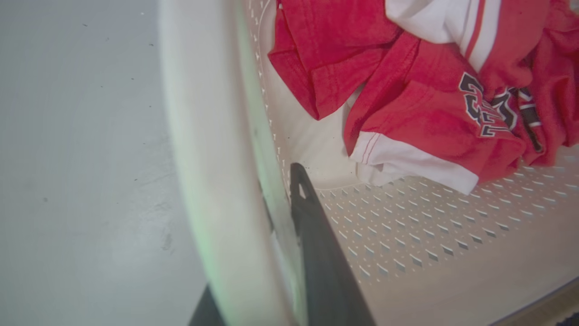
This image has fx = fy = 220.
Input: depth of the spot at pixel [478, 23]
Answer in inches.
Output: It's 6.0 in away.
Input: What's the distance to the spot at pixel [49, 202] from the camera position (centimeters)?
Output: I'd estimate 22.2 cm.
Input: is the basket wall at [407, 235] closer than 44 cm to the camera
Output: yes
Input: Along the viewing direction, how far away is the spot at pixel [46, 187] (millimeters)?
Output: The depth is 217 mm.
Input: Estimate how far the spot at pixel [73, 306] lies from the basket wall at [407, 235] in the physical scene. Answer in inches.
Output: It comes to 15.1 in.
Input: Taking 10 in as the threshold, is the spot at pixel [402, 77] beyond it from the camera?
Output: no
